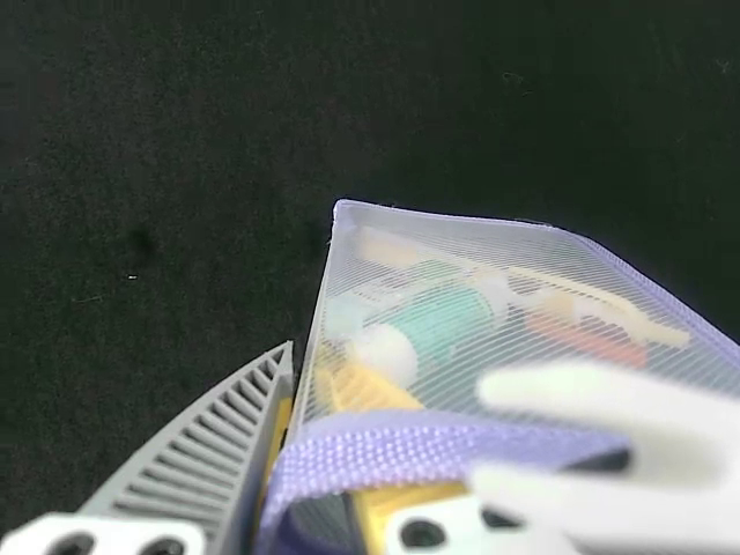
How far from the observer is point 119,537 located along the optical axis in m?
0.07

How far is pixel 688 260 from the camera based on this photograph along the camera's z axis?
0.31m

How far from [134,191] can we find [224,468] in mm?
251

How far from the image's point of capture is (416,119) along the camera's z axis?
315 mm

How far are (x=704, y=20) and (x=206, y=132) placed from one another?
0.32 meters

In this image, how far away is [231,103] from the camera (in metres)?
0.31

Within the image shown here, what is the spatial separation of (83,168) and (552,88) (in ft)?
0.93

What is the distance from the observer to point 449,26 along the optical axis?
0.32m

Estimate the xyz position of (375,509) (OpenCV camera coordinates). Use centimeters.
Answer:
(0.1, 3.7, 8.2)

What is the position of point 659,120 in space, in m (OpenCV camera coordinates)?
(0.176, -0.094, 0.319)

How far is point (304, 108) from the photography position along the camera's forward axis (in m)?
0.31

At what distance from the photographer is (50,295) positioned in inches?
11.46

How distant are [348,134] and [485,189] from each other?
0.288 ft

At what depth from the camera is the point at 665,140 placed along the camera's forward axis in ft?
1.04

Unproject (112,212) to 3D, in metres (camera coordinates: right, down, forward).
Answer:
(-0.148, -0.036, 0.302)

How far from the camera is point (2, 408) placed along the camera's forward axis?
0.933 feet

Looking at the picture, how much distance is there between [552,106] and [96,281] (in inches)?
11.22

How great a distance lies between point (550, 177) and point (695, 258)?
97 mm
